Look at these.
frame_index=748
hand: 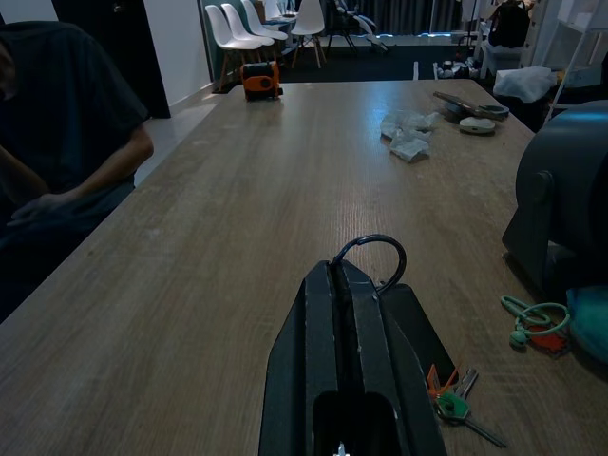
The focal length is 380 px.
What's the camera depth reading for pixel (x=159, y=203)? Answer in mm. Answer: 523
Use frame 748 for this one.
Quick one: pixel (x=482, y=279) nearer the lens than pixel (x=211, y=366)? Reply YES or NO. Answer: NO
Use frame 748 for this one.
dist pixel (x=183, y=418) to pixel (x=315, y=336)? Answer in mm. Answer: 235
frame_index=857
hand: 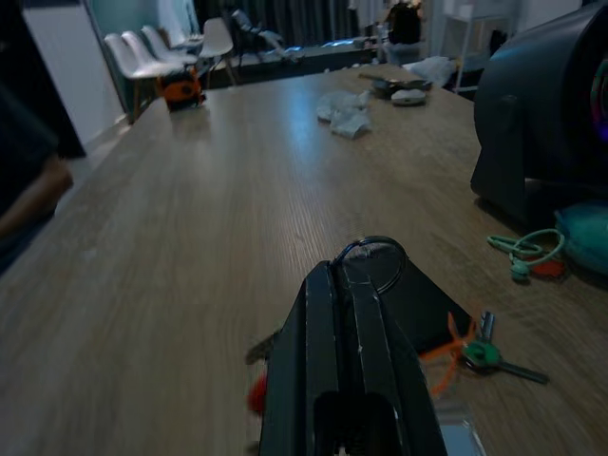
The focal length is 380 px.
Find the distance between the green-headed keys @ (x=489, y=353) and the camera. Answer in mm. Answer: 231
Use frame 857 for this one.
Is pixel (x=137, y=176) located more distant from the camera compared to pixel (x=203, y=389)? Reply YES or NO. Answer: YES
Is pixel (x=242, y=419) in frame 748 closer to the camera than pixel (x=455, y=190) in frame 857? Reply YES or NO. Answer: YES
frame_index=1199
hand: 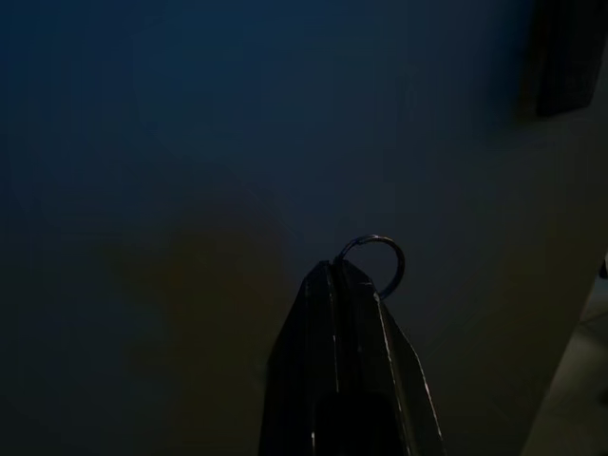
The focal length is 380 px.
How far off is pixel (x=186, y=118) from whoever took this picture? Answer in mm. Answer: 190
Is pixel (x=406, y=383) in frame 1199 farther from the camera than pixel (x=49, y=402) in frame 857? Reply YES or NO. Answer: NO
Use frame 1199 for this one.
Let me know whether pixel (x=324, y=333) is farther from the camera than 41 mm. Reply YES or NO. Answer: YES
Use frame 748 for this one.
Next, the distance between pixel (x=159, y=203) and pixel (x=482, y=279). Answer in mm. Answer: 409
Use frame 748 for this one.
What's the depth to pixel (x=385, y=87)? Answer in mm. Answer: 945
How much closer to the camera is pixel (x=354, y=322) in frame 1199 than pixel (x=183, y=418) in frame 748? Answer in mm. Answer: 185
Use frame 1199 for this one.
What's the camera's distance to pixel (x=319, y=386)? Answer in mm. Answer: 68
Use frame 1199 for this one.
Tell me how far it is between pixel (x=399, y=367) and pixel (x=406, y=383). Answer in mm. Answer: 3
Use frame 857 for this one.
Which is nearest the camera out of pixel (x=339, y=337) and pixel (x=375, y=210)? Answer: pixel (x=339, y=337)
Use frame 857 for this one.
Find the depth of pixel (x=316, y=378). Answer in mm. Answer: 68
